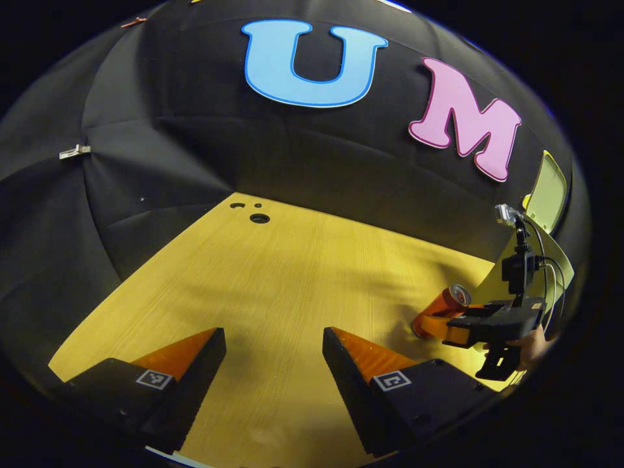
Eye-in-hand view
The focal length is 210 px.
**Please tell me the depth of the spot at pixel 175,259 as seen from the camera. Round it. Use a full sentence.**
The z-distance from the camera to the spot at pixel 175,259 is 0.34 m.

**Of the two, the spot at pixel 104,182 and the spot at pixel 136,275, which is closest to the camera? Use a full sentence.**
Between the spot at pixel 136,275 and the spot at pixel 104,182, the nearer to the camera turns out to be the spot at pixel 136,275.

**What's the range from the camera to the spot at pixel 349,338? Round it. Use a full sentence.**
The camera sees the spot at pixel 349,338 at a depth of 0.13 m.

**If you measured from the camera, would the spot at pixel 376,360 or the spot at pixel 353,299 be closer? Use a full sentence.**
Between the spot at pixel 353,299 and the spot at pixel 376,360, the nearer to the camera turns out to be the spot at pixel 376,360.

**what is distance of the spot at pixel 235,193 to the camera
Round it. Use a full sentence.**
The camera depth at the spot at pixel 235,193 is 0.64 m.

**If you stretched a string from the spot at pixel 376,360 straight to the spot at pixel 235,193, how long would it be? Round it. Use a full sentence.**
Measured point to point, the spot at pixel 376,360 and the spot at pixel 235,193 are 0.66 m apart.

